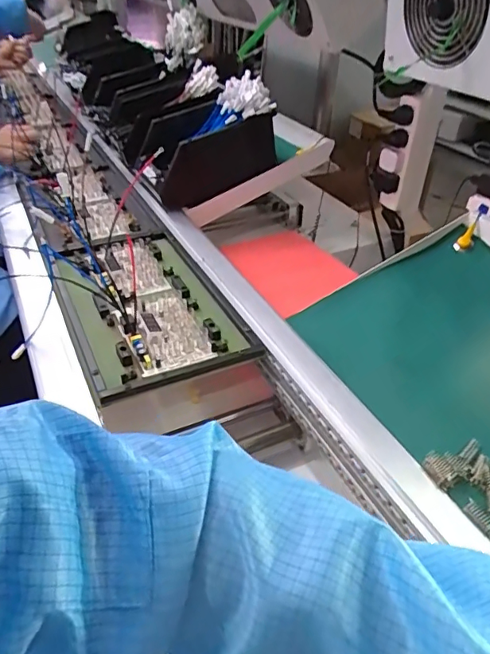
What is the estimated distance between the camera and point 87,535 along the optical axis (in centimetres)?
21.7

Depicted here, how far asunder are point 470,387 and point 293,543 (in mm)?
464

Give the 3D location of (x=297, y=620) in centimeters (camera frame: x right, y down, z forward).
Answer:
(2.0, 11.3, 19.1)

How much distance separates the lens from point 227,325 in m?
0.61

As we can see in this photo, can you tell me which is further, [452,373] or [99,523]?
[452,373]

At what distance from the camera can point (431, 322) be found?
636 millimetres

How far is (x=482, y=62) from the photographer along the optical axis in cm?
51.8

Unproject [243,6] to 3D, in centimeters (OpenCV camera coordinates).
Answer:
(-0.4, -63.3, 98.3)

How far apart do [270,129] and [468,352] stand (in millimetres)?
540

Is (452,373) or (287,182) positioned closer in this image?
(452,373)

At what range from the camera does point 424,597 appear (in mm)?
185

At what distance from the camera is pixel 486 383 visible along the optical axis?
1.948 ft

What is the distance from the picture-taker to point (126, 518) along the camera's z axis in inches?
8.79

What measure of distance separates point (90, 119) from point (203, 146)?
46.0cm

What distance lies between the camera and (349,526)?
21.6 cm

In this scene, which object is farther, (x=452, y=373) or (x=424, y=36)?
(x=452, y=373)

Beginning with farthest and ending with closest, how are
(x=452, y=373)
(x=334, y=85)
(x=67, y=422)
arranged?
1. (x=334, y=85)
2. (x=452, y=373)
3. (x=67, y=422)

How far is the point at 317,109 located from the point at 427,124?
68.84 inches

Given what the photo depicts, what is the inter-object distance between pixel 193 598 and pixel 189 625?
0.01m

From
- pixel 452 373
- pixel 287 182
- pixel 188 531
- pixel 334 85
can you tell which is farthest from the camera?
pixel 334 85

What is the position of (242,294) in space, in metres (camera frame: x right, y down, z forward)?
(-0.004, -0.043, 0.662)

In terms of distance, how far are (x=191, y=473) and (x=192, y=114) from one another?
2.833 feet

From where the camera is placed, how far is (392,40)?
1.953ft
